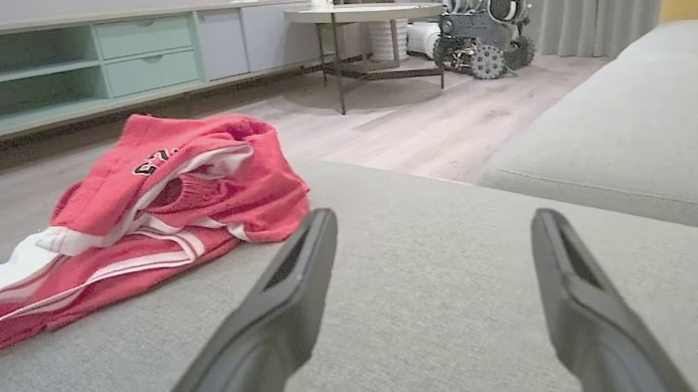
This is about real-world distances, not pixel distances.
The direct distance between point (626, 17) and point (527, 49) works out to eighty-one centimetres.
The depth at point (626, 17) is three hundred eighteen centimetres.
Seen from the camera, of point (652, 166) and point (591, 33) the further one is point (591, 33).
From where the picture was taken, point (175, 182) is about forty-four centimetres away.
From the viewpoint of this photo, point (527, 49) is three hundred twelve centimetres away.
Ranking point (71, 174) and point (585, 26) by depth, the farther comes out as point (585, 26).
